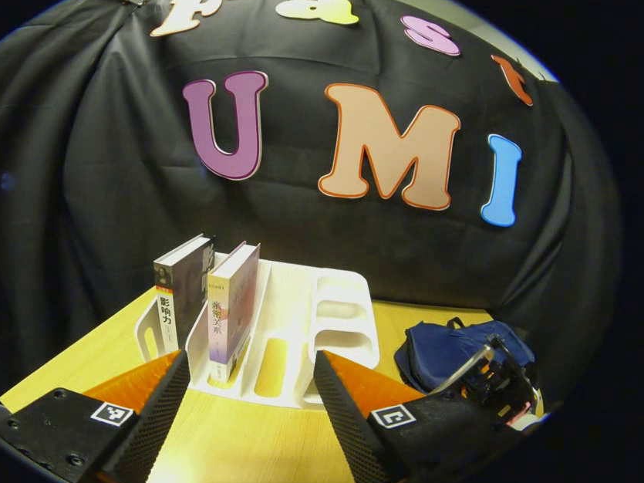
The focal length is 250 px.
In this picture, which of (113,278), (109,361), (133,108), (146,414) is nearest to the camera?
(146,414)

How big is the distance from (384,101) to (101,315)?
1.058 metres

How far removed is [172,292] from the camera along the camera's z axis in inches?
10.25

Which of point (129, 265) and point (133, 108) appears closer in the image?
point (133, 108)

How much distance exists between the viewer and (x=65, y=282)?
1.351 ft

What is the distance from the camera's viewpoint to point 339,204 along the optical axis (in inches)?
22.27

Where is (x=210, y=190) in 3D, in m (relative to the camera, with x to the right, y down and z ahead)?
(-0.256, -0.140, 0.529)

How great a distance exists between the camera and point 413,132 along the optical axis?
496 mm

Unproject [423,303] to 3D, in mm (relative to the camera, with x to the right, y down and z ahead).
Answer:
(329, 210, 714)

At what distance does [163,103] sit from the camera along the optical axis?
424 mm

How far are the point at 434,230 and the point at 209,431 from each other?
26.75 inches

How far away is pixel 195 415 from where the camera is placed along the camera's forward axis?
9.78 inches

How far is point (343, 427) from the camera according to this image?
77 millimetres

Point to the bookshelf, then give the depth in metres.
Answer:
(317,331), 0.319 metres

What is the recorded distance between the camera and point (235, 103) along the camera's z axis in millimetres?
454

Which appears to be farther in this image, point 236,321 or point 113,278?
point 113,278

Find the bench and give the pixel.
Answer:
(240, 462)

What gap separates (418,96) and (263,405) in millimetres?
784

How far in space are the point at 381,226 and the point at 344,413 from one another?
546 millimetres
